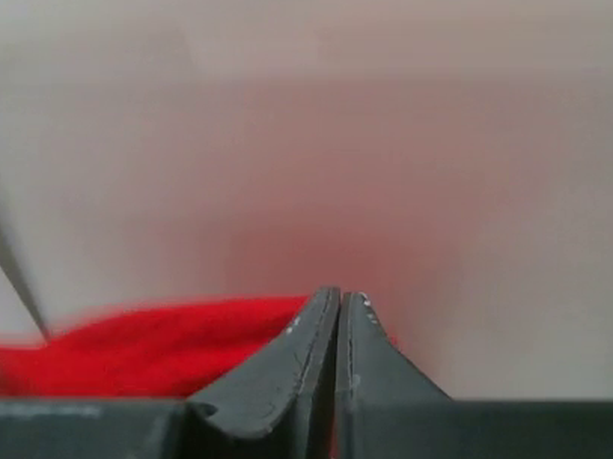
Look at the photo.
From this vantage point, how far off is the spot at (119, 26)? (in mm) Roughly 568 millimeters.
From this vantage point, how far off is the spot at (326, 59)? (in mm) Roughly 479 millimeters.
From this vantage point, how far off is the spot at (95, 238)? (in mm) Roughly 774 millimeters.
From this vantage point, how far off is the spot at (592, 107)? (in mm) Roughly 397 millimeters.
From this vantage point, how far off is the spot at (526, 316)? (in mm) Roughly 520 millimeters.
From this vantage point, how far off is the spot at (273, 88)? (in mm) Roughly 519 millimeters.
